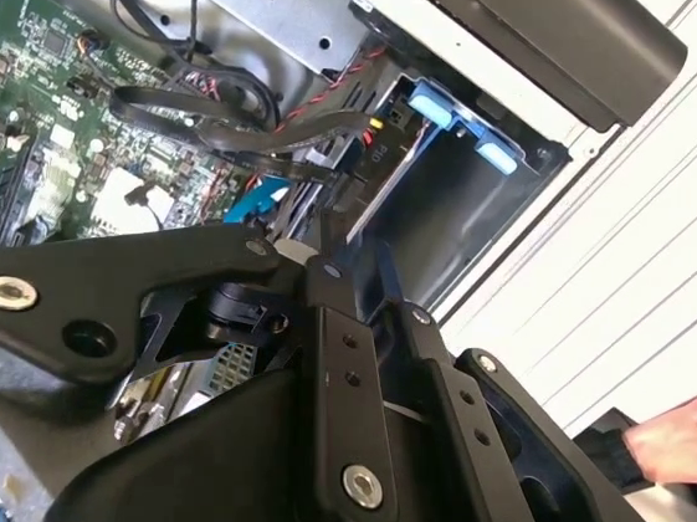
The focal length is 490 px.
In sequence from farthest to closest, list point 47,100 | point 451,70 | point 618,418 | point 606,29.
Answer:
point 618,418, point 47,100, point 451,70, point 606,29

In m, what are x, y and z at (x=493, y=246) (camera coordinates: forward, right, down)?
(0.197, 0.057, -0.006)

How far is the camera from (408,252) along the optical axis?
0.27 m

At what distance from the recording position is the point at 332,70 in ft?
0.75

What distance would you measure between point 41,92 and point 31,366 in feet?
1.04

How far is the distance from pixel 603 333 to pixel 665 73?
302 mm

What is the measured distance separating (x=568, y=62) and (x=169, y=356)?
150 millimetres

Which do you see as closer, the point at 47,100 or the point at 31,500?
the point at 31,500

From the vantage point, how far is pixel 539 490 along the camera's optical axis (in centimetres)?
9.7

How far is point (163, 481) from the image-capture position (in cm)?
6.0

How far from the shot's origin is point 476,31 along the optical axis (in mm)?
157

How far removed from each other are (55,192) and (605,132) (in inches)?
13.34

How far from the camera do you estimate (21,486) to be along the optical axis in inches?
2.42

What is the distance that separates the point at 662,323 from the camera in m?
0.41

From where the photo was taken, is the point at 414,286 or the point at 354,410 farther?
the point at 414,286

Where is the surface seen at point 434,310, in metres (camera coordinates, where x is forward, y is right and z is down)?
(0.212, 0.037, 0.021)

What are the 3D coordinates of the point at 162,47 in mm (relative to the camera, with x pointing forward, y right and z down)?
(304, -117, -134)

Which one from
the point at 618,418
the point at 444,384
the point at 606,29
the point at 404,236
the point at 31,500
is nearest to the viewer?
the point at 31,500

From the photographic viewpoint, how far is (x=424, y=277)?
0.786 ft

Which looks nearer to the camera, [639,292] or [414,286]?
[414,286]

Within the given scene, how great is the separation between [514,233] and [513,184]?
0.094 ft

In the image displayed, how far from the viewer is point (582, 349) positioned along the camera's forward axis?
16.76 inches

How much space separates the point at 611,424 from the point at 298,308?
645 mm
